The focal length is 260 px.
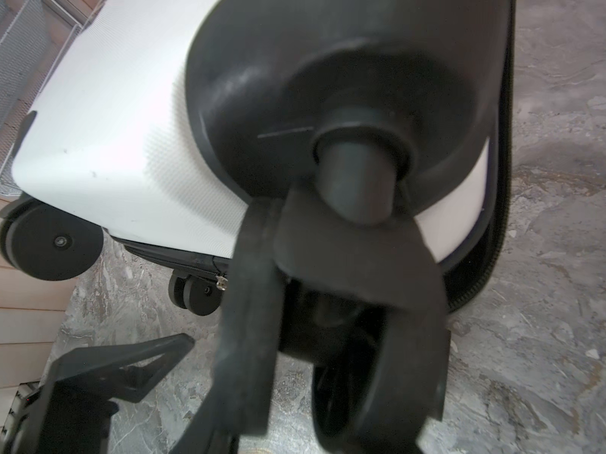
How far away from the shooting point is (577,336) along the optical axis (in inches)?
7.45

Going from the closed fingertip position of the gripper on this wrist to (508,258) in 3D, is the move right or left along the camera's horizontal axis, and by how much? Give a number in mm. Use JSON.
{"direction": "right", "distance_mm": 173}

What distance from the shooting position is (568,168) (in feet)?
0.716

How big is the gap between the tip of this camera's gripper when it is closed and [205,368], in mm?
272

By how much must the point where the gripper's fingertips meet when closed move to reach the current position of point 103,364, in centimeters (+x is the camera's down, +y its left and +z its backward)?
(3.5, 12.2, -6.3)

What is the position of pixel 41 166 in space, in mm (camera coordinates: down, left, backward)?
(-30, 140, -126)

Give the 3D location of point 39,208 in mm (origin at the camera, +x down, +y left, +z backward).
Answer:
(-12, 188, -169)

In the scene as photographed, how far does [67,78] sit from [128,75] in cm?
10.5

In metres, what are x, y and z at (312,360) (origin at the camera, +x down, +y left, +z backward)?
(0.031, -0.002, -0.064)

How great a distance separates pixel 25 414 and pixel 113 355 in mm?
51

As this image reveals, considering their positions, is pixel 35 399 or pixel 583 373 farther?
pixel 583 373

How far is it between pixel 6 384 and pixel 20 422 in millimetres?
578

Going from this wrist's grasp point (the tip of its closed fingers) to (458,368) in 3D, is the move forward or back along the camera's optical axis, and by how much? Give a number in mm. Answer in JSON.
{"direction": "forward", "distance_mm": 116}

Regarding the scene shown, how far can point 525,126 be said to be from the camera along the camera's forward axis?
9.45 inches

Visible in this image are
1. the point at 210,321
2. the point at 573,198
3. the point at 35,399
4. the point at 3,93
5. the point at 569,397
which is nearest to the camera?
the point at 35,399

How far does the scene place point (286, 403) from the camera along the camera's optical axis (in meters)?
0.069

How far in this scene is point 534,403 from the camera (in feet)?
0.618

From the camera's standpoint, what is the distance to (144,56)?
96 millimetres

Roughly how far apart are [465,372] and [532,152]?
0.602 feet

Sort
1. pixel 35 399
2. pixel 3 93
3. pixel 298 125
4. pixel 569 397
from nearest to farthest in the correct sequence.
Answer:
pixel 298 125, pixel 35 399, pixel 569 397, pixel 3 93

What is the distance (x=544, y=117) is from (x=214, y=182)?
29.5cm

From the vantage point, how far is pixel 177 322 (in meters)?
0.354

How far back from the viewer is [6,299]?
1.541 feet

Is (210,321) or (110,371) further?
(210,321)

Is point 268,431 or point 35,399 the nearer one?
point 268,431

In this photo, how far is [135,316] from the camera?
39.8 cm

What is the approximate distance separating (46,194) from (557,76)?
40.7 centimetres
